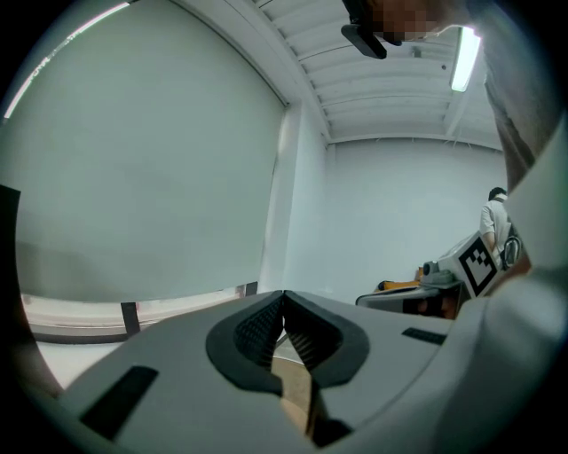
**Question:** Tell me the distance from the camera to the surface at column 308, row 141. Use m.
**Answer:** Roughly 1.33 m.

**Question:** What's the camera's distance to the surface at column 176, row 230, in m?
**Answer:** Looks like 0.54 m.

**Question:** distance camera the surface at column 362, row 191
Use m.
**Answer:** About 1.75 m.

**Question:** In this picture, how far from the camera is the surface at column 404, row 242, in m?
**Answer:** Depth: 1.41 m.

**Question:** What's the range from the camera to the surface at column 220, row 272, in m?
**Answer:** 0.76 m or so.

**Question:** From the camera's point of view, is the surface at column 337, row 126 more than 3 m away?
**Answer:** no

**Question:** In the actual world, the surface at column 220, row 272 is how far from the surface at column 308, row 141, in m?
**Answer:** That's roughly 1.51 m.

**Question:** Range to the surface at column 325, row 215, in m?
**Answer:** Roughly 1.95 m.

